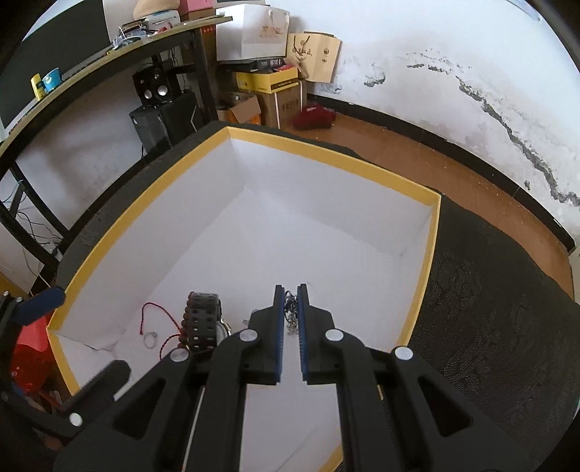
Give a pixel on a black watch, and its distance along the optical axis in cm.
(203,319), 14.7 centimeters
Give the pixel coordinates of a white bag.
not found
